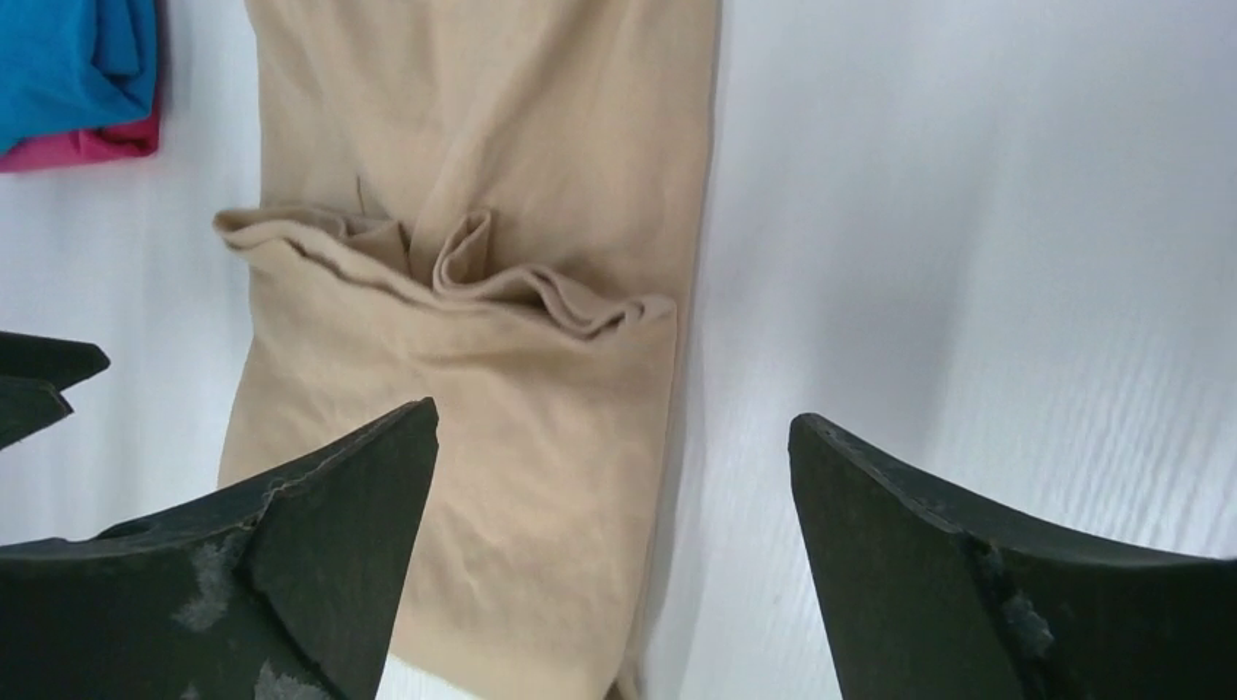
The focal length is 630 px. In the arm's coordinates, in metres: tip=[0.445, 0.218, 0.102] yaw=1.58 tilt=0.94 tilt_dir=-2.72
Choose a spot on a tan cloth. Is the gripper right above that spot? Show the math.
Tan cloth: at (466, 241)
Going straight down, the gripper lands at: (729, 390)
Offset right in the image ≈ -0.095 m
Offset up in the image ≈ 0.056 m
Image right, in the arm's axes = (cos(yaw), sin(yaw)) = (cos(1.58), sin(1.58)) = (-0.009, 1.000)
Image up, in the arm's axes = (-sin(yaw), cos(yaw)) = (-1.000, -0.009)
Move = offset right * image right + offset up * image up = -0.095 * (-0.009, 1.000) + 0.056 * (-1.000, -0.009) = (-0.055, -0.096) m
Goal = tip + move = (0.445, 0.218) + (-0.055, -0.096) = (0.390, 0.122) m
Distance to move = sqrt((-0.055)^2 + (-0.096)^2) = 0.111 m
Lined up (within 0.02 m)? 0.111 >= 0.02, so no
